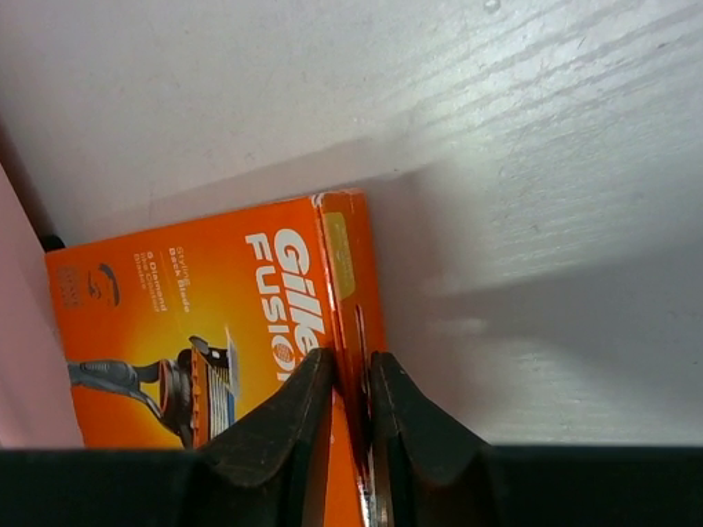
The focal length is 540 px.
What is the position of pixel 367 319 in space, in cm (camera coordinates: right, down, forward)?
(0.5, 1.6, 15.8)

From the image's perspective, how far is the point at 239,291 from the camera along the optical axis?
16.7cm

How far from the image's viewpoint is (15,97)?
261 mm

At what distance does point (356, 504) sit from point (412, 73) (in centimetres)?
11.8

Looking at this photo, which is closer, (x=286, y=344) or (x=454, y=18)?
(x=454, y=18)

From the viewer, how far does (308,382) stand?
0.11 metres

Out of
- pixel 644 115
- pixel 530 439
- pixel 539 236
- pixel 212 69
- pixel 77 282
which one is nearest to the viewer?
pixel 644 115

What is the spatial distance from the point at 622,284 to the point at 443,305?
4.9 centimetres

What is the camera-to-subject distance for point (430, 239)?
6.08 inches

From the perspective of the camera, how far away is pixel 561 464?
3.2 centimetres

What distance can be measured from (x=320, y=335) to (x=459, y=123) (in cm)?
6.6

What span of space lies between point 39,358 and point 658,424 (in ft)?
0.95

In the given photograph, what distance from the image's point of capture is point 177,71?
0.630 feet

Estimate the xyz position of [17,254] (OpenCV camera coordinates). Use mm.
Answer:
(-164, -4, 265)

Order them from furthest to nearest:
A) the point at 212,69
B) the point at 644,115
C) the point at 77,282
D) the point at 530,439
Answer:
the point at 77,282 > the point at 212,69 > the point at 530,439 > the point at 644,115

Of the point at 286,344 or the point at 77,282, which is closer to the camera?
the point at 286,344

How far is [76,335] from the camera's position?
24.9 cm

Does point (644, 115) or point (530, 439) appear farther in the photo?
point (530, 439)

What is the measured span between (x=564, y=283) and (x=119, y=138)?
18.2 cm

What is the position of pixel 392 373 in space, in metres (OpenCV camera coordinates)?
(0.009, 0.024, 0.119)

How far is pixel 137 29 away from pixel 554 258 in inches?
6.45

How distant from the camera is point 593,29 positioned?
115 millimetres

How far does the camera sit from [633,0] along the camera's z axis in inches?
4.30
